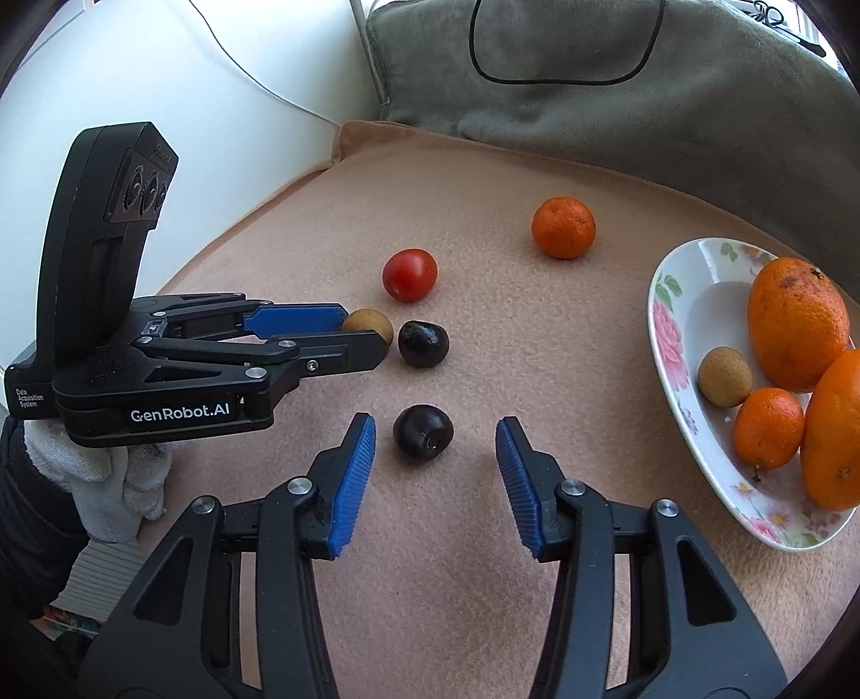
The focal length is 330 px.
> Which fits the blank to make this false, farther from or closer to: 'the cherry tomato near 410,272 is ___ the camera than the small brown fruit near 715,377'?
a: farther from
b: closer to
b
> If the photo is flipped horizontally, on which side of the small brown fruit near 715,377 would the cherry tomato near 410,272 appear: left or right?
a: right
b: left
a
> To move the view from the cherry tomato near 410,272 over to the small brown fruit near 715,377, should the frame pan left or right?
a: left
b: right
b
